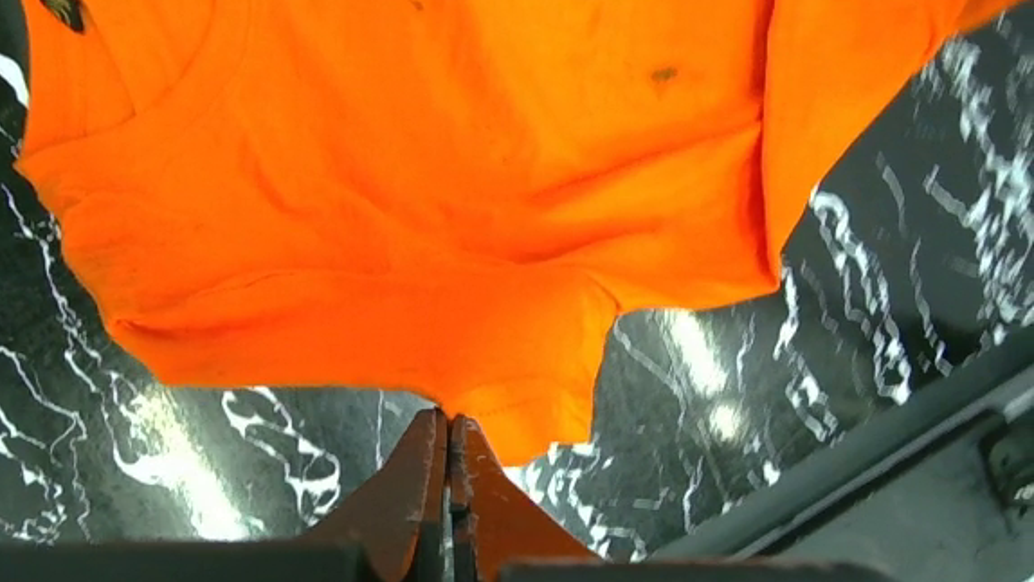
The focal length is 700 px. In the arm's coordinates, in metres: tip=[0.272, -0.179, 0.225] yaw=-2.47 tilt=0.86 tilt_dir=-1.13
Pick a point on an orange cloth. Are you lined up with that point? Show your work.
Orange cloth: at (368, 143)
Spot straight below the gripper: (352, 367)
Gap right in the picture ≈ 0.007 m
Gap up in the picture ≈ 0.109 m
Picture right, in the arm's axes = (cos(yaw), sin(yaw)) = (cos(-2.47), sin(-2.47)) = (-0.783, -0.622)
Picture up, in the arm's axes = (-sin(yaw), cos(yaw)) = (0.622, -0.783)
Move = gap right × picture right + gap up × picture up = 0.007 × (-0.783, -0.622) + 0.109 × (0.622, -0.783) = (0.062, -0.090) m
Target = tip + move = (0.272, -0.179) + (0.062, -0.090) = (0.334, -0.269) m
Distance to move = √(0.062² + (-0.090)²) = 0.109 m
Lined up (within 0.02 m)? 0.109 ≥ 0.02, so no
